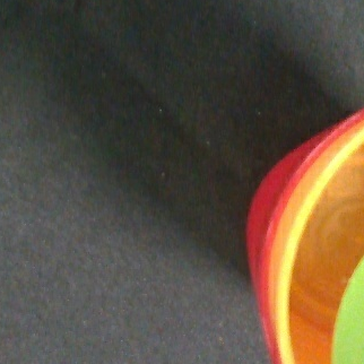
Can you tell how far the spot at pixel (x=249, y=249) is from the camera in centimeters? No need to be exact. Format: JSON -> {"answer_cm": 21}
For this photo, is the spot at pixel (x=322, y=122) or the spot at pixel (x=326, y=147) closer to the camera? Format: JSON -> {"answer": "spot at pixel (x=326, y=147)"}
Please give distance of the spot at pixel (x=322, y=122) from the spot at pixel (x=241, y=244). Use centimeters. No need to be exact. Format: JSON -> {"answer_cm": 4}
